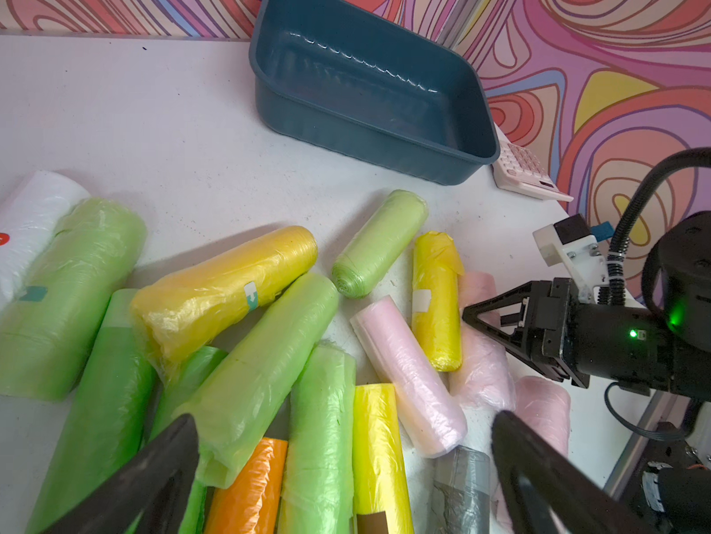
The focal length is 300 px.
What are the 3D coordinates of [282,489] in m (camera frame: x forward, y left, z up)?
(0.206, 0.051, -0.144)

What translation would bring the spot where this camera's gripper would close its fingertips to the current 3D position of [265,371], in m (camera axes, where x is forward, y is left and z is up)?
(0.109, 0.058, -0.019)

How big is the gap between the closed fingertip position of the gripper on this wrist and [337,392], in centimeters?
13.9

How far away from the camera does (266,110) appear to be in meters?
0.352

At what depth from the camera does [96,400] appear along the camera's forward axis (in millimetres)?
182

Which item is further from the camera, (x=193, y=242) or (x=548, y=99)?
(x=548, y=99)

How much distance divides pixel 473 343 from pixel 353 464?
16.9 cm

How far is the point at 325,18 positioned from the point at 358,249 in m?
0.387

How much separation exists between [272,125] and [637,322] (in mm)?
405

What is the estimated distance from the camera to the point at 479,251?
1.423 feet

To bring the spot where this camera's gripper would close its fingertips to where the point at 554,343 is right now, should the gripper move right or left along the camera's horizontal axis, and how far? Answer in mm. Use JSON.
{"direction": "right", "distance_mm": 165}

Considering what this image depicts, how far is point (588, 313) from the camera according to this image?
263 mm

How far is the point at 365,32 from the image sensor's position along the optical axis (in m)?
0.484

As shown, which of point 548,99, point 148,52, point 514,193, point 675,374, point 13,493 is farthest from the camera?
point 548,99

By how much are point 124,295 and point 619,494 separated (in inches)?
20.95

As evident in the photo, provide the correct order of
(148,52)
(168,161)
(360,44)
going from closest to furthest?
(168,161) → (148,52) → (360,44)

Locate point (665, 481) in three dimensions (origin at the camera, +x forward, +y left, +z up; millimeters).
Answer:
(348, -340, -220)

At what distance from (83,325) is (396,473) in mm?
245

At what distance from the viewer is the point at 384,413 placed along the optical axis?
24.6cm

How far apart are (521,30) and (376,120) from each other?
0.379 meters

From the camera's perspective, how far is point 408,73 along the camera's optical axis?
0.540m

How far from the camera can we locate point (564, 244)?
308 mm

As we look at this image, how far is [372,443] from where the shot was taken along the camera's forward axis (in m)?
0.234

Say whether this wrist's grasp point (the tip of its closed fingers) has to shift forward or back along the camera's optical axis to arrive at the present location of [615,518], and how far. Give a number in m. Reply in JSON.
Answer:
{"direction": "back", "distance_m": 0.036}

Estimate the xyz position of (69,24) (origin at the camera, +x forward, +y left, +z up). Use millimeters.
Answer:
(348, 355, 281)

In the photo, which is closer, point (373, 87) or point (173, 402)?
point (173, 402)
